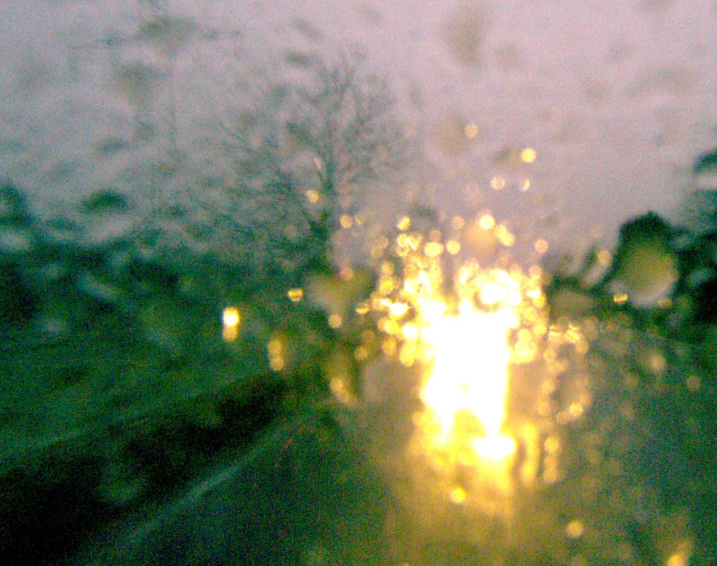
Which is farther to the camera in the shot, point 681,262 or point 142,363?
point 142,363

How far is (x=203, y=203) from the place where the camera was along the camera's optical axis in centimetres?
2344

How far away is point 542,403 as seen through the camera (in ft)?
27.1

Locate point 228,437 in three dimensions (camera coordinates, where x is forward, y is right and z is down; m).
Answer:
(7.39, -1.43, 1.80)

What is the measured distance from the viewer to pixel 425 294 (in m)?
60.8

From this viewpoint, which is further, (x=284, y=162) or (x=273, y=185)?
(x=273, y=185)

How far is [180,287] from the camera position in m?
49.5

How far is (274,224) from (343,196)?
5997 mm

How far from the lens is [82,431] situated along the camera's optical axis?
946 inches

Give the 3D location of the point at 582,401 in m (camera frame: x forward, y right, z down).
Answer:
(8.32, 3.31, 1.73)

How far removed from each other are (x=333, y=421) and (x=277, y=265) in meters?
23.6

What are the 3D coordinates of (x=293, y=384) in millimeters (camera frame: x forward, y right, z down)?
(11021, -1026, 1790)

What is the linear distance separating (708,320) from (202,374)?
29.6m

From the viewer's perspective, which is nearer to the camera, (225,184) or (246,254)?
(225,184)

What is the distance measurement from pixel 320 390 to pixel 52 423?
1924 cm

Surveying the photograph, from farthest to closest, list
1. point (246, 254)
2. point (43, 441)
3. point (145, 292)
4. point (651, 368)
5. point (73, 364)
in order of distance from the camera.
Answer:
point (73, 364), point (145, 292), point (246, 254), point (43, 441), point (651, 368)

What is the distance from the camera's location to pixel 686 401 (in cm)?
785

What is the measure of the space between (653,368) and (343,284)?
19.4 m

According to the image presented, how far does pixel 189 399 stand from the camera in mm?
29235

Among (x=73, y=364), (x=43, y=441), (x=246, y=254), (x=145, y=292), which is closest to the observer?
(x=43, y=441)

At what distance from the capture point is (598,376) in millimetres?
10690

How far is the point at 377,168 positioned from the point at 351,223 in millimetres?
2710

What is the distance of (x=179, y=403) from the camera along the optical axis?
2806 cm
